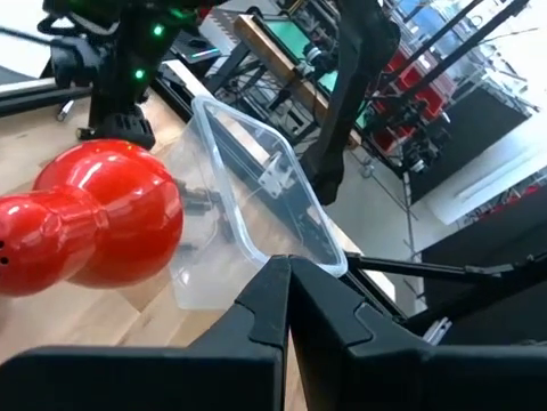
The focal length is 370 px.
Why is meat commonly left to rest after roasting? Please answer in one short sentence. Resting helps the meat retain its juices when it is carved.
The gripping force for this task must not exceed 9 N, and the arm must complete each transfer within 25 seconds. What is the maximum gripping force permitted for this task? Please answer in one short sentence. The maximum permitted gripping force is 9 N.
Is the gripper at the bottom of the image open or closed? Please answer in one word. Closed
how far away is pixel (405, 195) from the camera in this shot 5.29 m.
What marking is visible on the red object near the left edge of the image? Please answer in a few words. Small dark holes or dots
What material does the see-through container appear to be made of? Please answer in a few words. Clear plastic
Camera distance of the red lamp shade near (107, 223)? 0.23 m.
